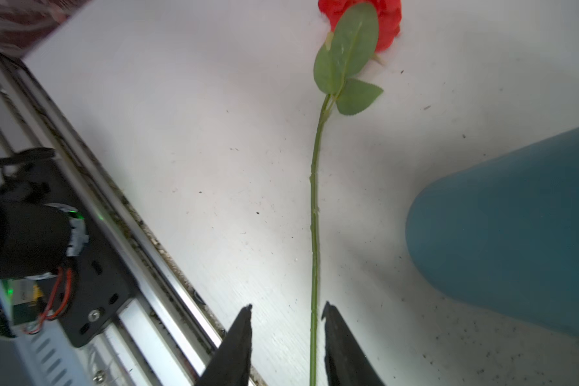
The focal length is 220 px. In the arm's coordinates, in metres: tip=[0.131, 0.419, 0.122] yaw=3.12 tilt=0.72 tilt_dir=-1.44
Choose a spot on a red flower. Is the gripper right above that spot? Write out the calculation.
Red flower: at (384, 17)
Spot straight below the gripper: (304, 280)
Error right in the image ≈ 0.090 m
Error up in the image ≈ 0.240 m
Image right, in the arm's axes = (cos(yaw), sin(yaw)) = (cos(3.12), sin(3.12)) = (-1.000, 0.022)
Image up, in the arm's axes = (-sin(yaw), cos(yaw)) = (-0.022, -1.000)
Move = error right × image right + error up × image up = 0.090 × (-1.000, 0.022) + 0.240 × (-0.022, -1.000) = (-0.095, -0.238) m
New position = tip + move = (0.131, 0.419) + (-0.095, -0.238) = (0.036, 0.181) m
Distance to move = √((-0.095)² + (-0.238)²) = 0.256 m
Lined up (within 0.02 m)? 0.256 ≥ 0.02, so no
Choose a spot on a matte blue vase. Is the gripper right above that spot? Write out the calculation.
Matte blue vase: at (503, 233)
Spot straight below the gripper: (304, 280)
Error right in the image ≈ 0.100 m
Error up in the image ≈ 0.032 m
Image right, in the arm's axes = (cos(yaw), sin(yaw)) = (cos(3.12), sin(3.12)) = (-1.000, 0.022)
Image up, in the arm's axes = (-sin(yaw), cos(yaw)) = (-0.022, -1.000)
Move = error right × image right + error up × image up = 0.100 × (-1.000, 0.022) + 0.032 × (-0.022, -1.000) = (-0.101, -0.030) m
New position = tip + move = (0.131, 0.419) + (-0.101, -0.030) = (0.030, 0.389) m
Distance to move = √((-0.101)² + (-0.030)²) = 0.105 m
Lined up (within 0.02 m)? 0.105 ≥ 0.02, so no
